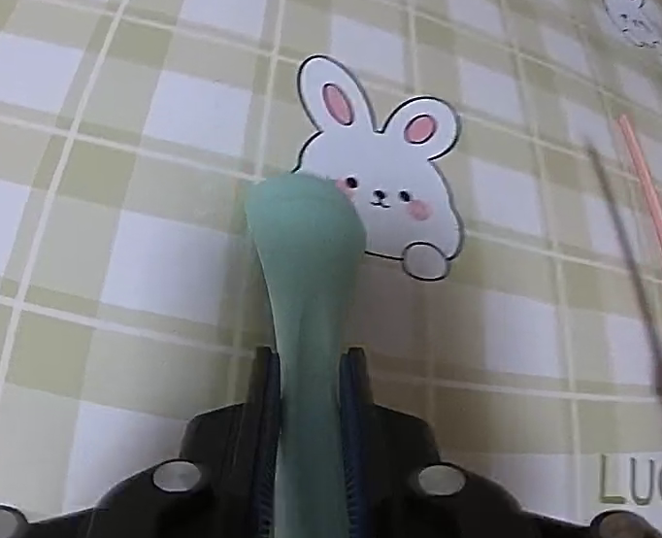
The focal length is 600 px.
Prompt: From where the camera is, is the teal spoon seen at [307, 264] the more distant one compared to the surface at [504, 205]?
Response: No.

Prompt: I'd like the distance from the camera to the surface at [361, 473]. Use millimeters. Roughly is fine.
Response: The surface at [361, 473] is at a depth of 82 mm.

Prompt: Which of these two is further from the camera: the surface at [253, 488], the surface at [208, 151]?
Response: Checking the surface at [253, 488] against the surface at [208, 151], the farther from the camera turns out to be the surface at [208, 151].

Prompt: In terms of distance from the camera, does the surface at [647, 68] exceed the surface at [12, 12]?
Response: Yes.

